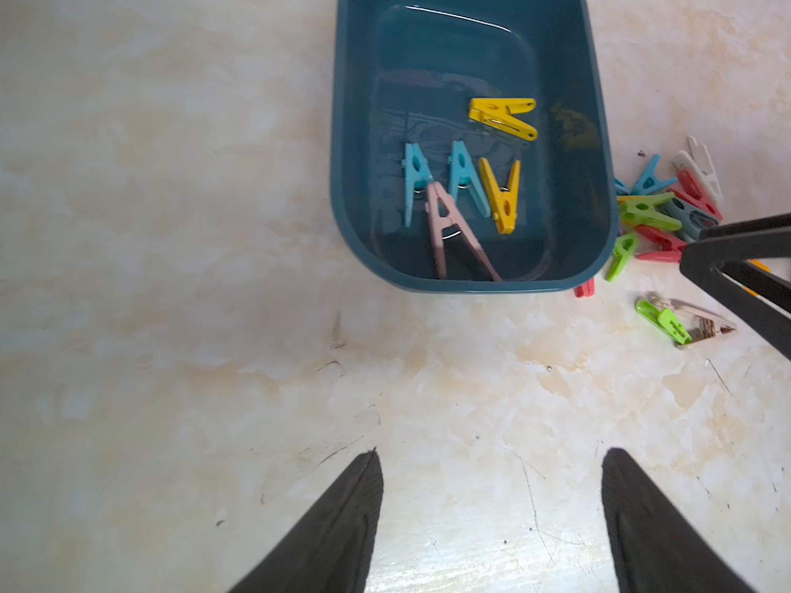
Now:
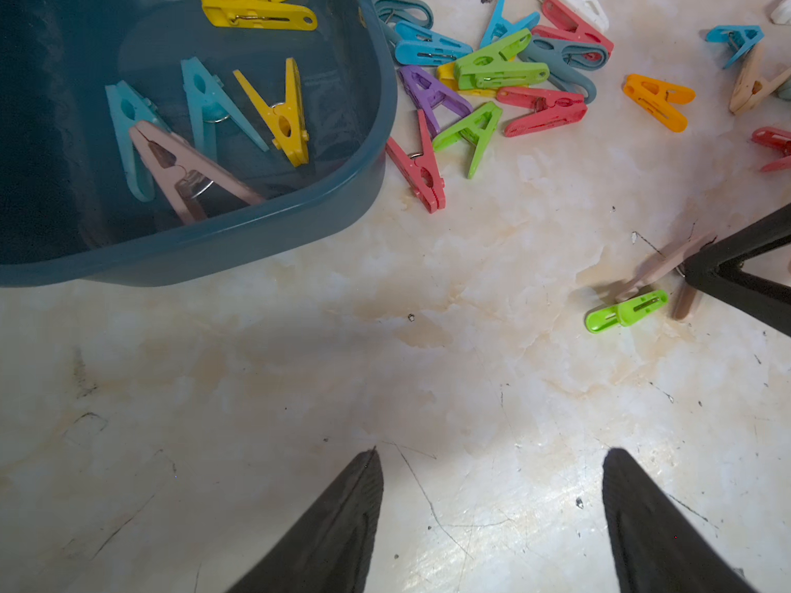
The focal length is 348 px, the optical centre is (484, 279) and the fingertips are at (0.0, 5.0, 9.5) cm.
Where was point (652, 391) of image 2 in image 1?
[697, 484]
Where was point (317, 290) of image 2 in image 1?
[494, 326]
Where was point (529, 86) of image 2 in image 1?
[662, 230]
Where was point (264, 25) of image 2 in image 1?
[500, 128]
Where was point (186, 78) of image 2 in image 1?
[454, 154]
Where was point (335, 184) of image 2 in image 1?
[553, 287]
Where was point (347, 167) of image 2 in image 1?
[568, 281]
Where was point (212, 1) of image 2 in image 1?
[479, 106]
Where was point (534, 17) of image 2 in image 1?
[673, 180]
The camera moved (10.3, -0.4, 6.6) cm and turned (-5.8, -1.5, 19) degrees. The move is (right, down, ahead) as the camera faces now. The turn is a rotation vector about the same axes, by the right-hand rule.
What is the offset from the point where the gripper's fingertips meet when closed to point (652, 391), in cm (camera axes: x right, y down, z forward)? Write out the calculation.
Match in image 1: (697, 484)
Lens distortion: small
With the camera's turn undone = (697, 484) rotated by (5.8, 1.5, -19) degrees = (749, 365)
Parallax in x = 749 - 652 = 97 px
Pixels from centre = 749 - 484 = 265 px
Depth = (focal length * move right - pixels from centre * move ahead) / parallax = (348 * 10.3 - 265 * 6.6) / 97 = (3584.4 - 1749) / 97 = 1835.4 / 97 = 18.9 cm
Right of the camera ≈ 9.1 cm
Down from the camera ≈ 5.7 cm
Offset = (right, down, depth) - fingertips = (9.1, 5.7, 18.9) - (0.0, 5.0, 9.5) = (9.1, 0.7, 9.4) cm
Between the fingers? no
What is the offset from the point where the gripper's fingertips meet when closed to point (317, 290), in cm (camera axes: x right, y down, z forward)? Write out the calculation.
Match in image 1: (494, 326)
Lens distortion: small
With the camera's turn undone = (494, 326) rotated by (5.8, 1.5, -19) degrees = (512, 284)
Parallax in x = 512 - 317 = 195 px
Pixels from centre = 512 - 484 = 28 px
Depth = (focal length * move right - pixels from centre * move ahead) / parallax = (348 * 10.3 - 28 * 6.6) / 195 = (3584.4 - 184.8) / 195 = 3399.6 / 195 = 17.4 cm
Right of the camera = (x - centre x) * depth / focal length = (317 - 484) * 17.4 / 348 = -8.3 cm
Down from the camera = (y - centre y) * depth / focal length = (290 - 279) * 17.4 / 348 = 0.5 cm
Offset = (right, down, depth) - fingertips = (-8.3, 0.5, 17.4) - (0.0, 5.0, 9.5) = (-8.3, -4.5, 7.9) cm
Between the fingers? no
